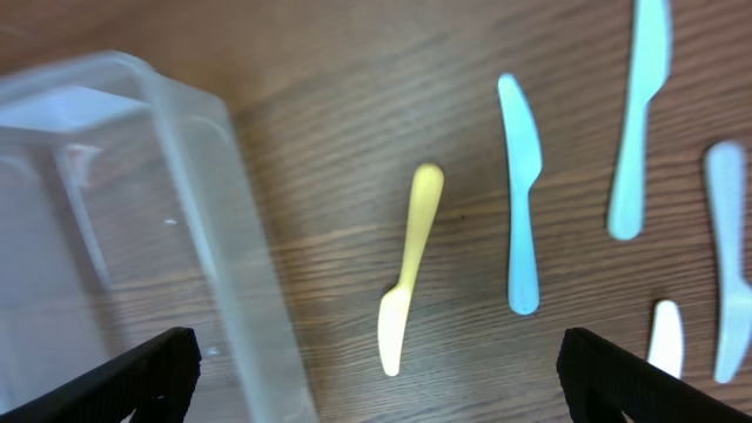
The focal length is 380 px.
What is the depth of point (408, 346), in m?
0.31
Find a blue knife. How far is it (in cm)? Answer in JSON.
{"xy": [521, 200], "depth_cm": 27.7}
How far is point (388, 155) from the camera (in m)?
0.29
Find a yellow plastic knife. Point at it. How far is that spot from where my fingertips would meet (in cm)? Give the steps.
Where the fingertips would meet: at (371, 349), depth: about 9.5 cm
Yellow plastic knife: at (405, 264), depth: about 29.7 cm
Ahead = object depth - fingertip depth = 29.7 - 9.5 = 20.2 cm
Right of the fingertips: about 2.6 cm
Down from the fingertips: about 0.8 cm
Distance = sqrt(ahead^2 + right^2 + down^2) = sqrt(20.2^2 + 2.6^2 + 0.8^2) = 20.4 cm
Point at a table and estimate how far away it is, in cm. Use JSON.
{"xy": [353, 71], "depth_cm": 28.3}
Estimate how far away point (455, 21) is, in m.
0.27
